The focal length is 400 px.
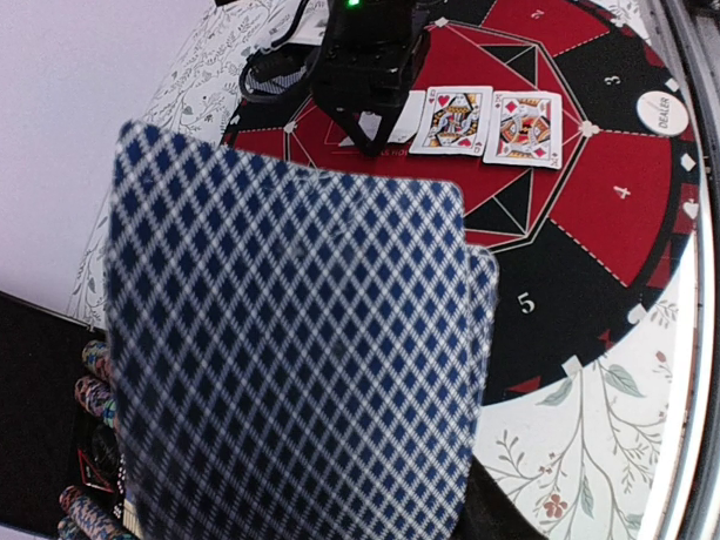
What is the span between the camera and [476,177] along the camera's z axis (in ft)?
0.991

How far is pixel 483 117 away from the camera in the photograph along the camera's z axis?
1.034 feet

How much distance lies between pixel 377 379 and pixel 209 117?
0.510m

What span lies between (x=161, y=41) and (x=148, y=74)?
0.070 m

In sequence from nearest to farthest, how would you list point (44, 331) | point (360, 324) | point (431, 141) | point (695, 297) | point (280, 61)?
point (360, 324)
point (695, 297)
point (280, 61)
point (431, 141)
point (44, 331)

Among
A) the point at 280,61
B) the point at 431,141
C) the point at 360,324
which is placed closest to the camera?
the point at 360,324

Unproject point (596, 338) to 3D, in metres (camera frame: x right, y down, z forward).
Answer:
(0.157, 0.046, 0.233)

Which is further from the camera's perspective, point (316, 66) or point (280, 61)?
point (280, 61)

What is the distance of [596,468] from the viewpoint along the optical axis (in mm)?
208

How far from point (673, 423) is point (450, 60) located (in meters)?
0.364

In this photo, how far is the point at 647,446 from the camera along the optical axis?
198mm

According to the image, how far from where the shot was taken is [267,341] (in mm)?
54

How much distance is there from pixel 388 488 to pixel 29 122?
61.8 centimetres

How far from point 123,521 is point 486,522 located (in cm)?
42.1

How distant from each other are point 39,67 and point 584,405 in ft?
2.365

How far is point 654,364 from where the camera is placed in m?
0.212

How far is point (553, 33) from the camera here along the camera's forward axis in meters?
0.315

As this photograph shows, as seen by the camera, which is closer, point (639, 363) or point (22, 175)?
point (639, 363)

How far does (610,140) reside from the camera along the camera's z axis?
26.6 centimetres

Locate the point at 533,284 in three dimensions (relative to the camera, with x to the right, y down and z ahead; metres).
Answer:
(0.121, 0.011, 0.261)

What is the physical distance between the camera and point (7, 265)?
0.401m

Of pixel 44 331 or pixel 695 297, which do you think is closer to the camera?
pixel 695 297

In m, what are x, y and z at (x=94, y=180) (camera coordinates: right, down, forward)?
(-0.408, -0.137, 0.513)
